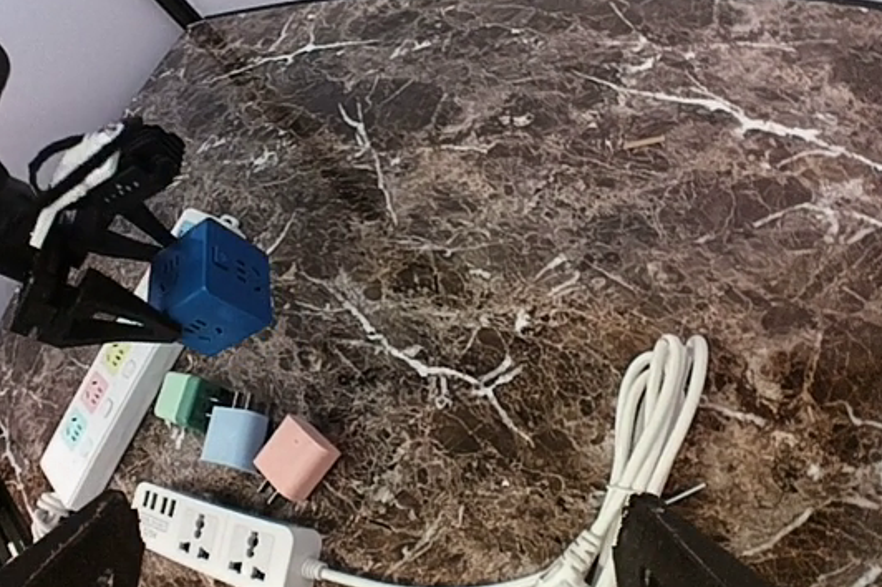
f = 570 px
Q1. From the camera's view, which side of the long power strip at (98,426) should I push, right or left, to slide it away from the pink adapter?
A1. Right.

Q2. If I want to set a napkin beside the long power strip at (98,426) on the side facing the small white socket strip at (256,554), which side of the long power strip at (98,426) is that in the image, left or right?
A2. Right.

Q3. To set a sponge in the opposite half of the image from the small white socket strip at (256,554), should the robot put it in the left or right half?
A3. Right.

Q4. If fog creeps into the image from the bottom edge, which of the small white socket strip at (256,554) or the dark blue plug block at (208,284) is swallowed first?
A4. The small white socket strip.

